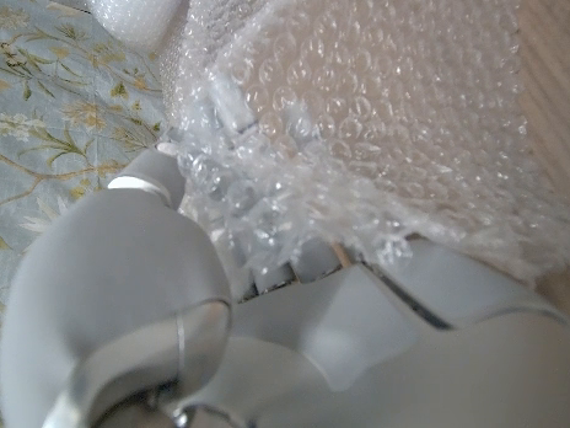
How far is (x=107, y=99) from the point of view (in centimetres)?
65.2

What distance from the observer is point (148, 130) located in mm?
680

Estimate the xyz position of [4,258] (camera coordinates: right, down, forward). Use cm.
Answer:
(-42.7, 6.3, 35.8)

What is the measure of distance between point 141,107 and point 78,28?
302 millimetres

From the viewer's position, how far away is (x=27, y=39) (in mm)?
608

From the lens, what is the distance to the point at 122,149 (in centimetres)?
59.9

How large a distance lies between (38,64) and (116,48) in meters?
0.23

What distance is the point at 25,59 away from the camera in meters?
0.58

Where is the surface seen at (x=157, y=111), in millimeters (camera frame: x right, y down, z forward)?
(-360, -265, 728)

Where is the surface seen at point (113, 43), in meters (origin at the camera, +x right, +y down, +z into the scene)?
(-0.519, -0.473, 0.767)

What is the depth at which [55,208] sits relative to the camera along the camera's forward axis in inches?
17.41

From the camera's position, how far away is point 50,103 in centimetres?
55.0

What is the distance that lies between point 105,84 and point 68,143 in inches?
9.02

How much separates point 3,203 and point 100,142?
0.23 meters

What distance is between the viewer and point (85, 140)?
55.3 centimetres

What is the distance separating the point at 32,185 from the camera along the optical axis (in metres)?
0.44

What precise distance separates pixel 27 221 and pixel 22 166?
115 millimetres
